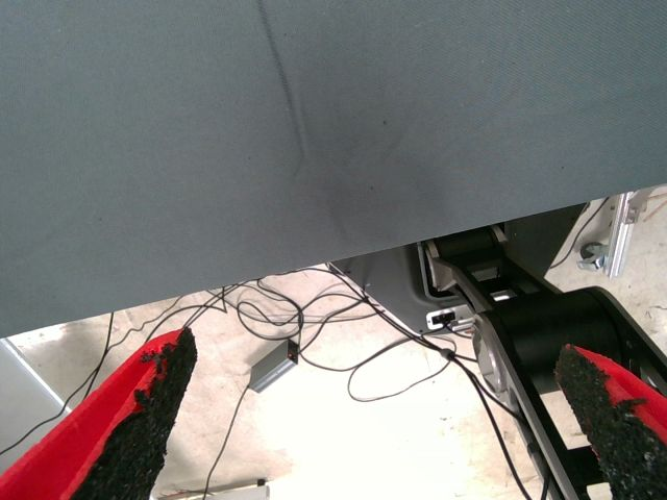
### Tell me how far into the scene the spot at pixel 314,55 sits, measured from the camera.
19.5 cm

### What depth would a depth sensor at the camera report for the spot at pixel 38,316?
26.0 cm

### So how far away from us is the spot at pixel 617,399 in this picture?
7.7 cm

